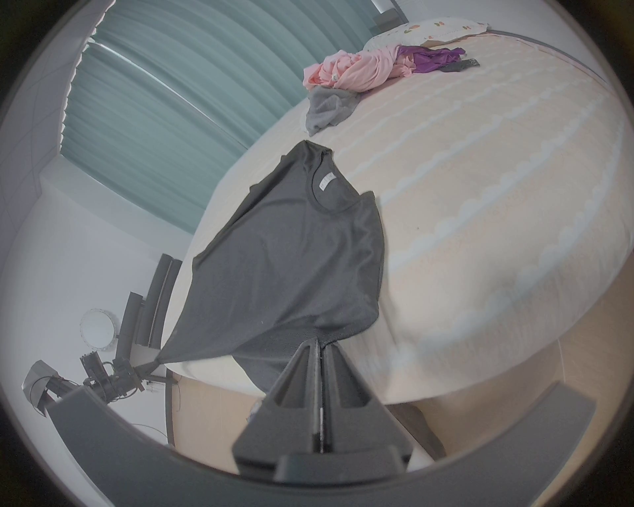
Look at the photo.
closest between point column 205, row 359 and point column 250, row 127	Point column 205, row 359
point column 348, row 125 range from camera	0.319 m
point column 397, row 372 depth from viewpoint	0.112 m
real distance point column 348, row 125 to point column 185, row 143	1.840 m
